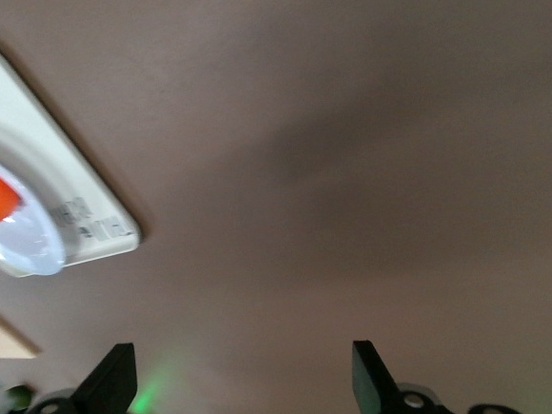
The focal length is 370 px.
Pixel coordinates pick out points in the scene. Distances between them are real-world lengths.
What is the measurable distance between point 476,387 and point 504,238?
211 mm

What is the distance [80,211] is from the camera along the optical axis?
0.465 metres

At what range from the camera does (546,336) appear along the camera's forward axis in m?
0.322

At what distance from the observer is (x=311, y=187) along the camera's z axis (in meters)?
0.318

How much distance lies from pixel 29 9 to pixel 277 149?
244 millimetres

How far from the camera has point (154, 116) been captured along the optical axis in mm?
332

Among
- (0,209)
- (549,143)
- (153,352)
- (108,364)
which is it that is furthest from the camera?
(153,352)

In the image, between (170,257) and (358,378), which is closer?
(358,378)

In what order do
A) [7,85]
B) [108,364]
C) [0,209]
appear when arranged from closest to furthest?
[108,364], [7,85], [0,209]

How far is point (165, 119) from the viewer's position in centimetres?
33.0

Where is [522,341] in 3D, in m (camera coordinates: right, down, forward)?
(0.225, 0.123, 0.336)

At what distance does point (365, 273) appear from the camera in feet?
1.167

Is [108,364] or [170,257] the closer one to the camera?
[108,364]

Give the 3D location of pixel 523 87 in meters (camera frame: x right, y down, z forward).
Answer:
(0.147, -0.071, 0.220)

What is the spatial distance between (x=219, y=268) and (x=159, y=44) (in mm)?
249

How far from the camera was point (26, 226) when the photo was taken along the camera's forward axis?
536mm

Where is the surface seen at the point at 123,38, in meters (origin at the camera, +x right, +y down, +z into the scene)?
(-0.124, -0.137, 0.296)

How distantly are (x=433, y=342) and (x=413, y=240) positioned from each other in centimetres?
13.7

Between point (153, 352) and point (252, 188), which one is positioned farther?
point (153, 352)

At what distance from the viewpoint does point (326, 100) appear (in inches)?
10.54

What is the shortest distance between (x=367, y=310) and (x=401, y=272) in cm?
7.0

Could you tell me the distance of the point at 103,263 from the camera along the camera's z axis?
0.525 m

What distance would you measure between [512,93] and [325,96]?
11.6cm
